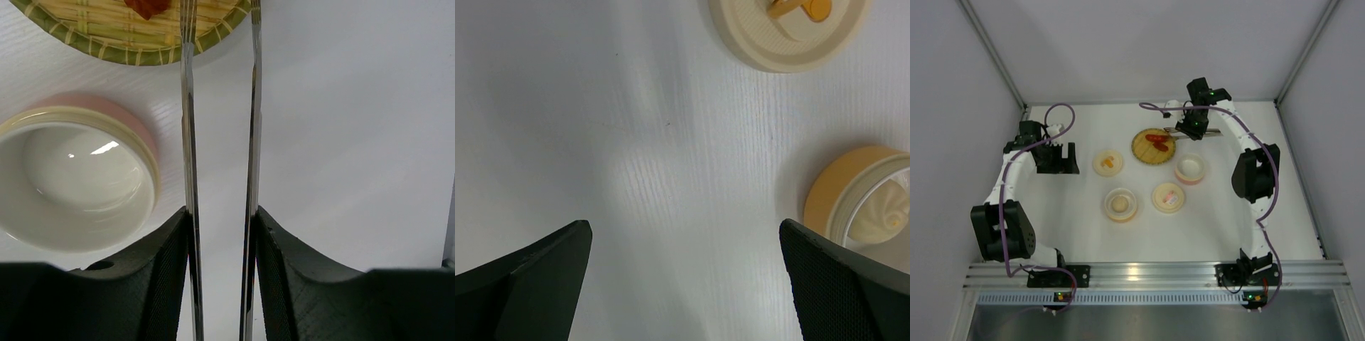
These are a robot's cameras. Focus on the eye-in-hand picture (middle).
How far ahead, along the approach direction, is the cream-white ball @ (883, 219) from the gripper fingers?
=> 2.7 inches.
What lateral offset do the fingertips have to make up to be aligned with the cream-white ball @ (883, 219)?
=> Right: 6.4 inches.
